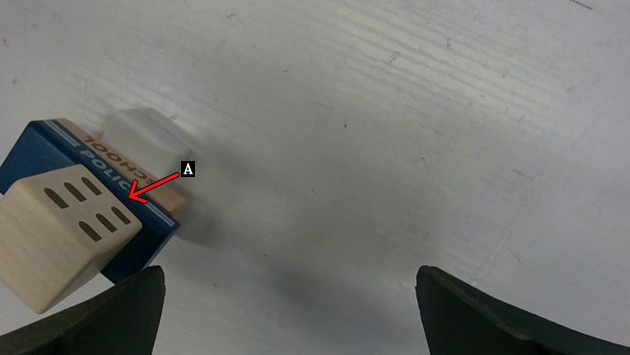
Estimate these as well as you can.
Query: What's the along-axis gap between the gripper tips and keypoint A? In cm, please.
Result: 1.5 centimeters.
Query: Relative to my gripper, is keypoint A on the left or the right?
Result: Left.
